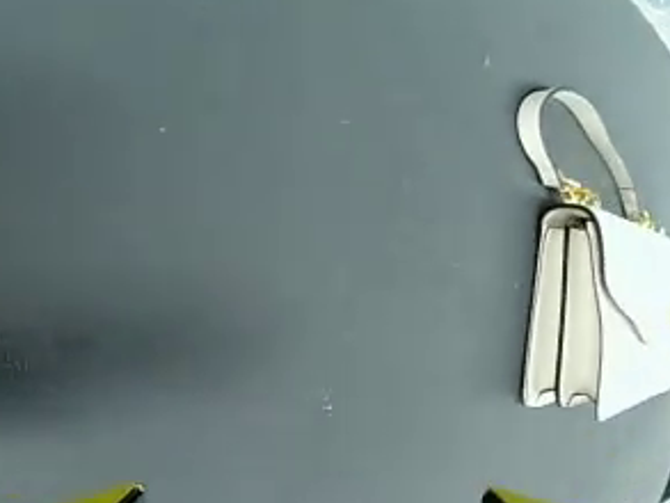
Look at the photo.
Query: What's the z-distance of pixel [28, 364] from the camera?
Result: About 144 mm
Query: Please identify which of the bag at [600, 307] and pixel [252, 113] is nearest the camera.
Result: Pixel [252, 113]
Query: Tell me how far into the scene pixel [138, 122] sits, measured from the camera.
Result: About 166 mm
Query: How far does the camera sit from pixel [51, 42]?
Result: About 145 mm
Query: I want to know how far pixel [456, 398] is from the camera.
Result: About 264 mm
Query: What's farther from the viewpoint: pixel [593, 389] or pixel [575, 469]?
Result: Pixel [575, 469]
